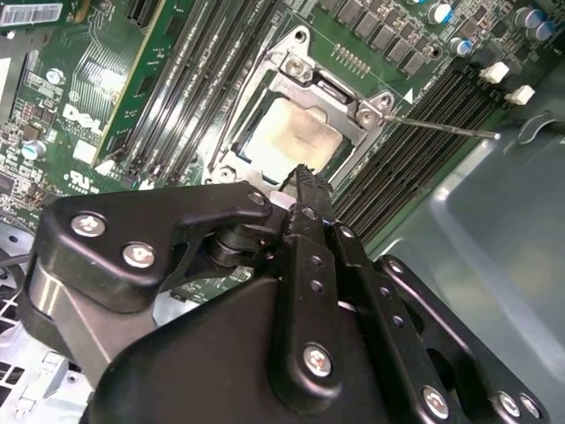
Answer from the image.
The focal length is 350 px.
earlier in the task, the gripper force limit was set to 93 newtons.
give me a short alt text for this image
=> black robot hand over a computer motherboard
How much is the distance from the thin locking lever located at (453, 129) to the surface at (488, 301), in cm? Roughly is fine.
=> About 9 cm
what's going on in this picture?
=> a black robotic hand is reaching over a green circuit board, with its fingers near a processor sitting in a metal-framed socket.
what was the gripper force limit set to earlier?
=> 93 newtons
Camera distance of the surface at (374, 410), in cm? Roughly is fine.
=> About 7 cm
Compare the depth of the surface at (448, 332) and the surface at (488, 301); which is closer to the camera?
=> The surface at (448, 332)
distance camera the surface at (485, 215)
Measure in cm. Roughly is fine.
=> About 18 cm
